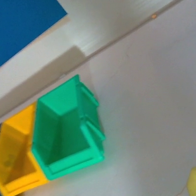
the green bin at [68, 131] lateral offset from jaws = left 2.0 inches
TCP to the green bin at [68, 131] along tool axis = 11.9 inches
